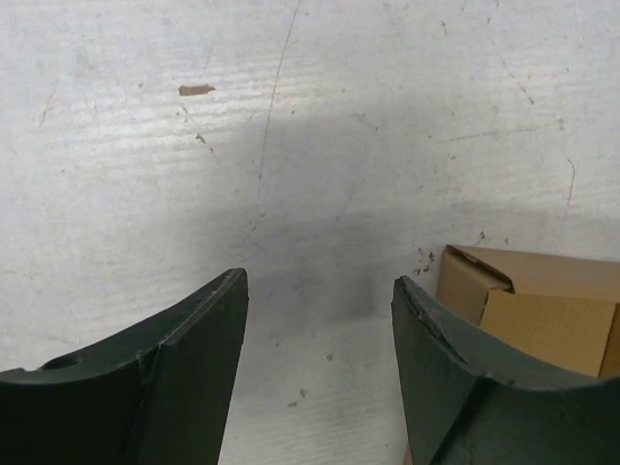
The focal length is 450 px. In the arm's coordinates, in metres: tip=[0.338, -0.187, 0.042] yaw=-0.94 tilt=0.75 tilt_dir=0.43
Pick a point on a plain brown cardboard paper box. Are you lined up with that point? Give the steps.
Plain brown cardboard paper box: at (596, 318)
Where the gripper would land if lowered straight down: (308, 263)
Offset right in the image: about 0.132 m
Offset up in the image: about -0.030 m
Image right, in the arm's axes = (cos(yaw), sin(yaw)) = (cos(-0.94), sin(-0.94)) = (0.590, -0.808)
Image up, in the arm's axes = (-sin(yaw), cos(yaw)) = (0.808, 0.590)
Move = offset right * image right + offset up * image up = 0.132 * (0.590, -0.808) + (-0.030) * (0.808, 0.590) = (0.054, -0.124) m
Goal = tip + move = (0.338, -0.187) + (0.054, -0.124) = (0.392, -0.311) m
Distance to move = sqrt(0.054^2 + (-0.124)^2) = 0.135 m
Lined up (within 0.02 m)? 0.135 >= 0.02, so no
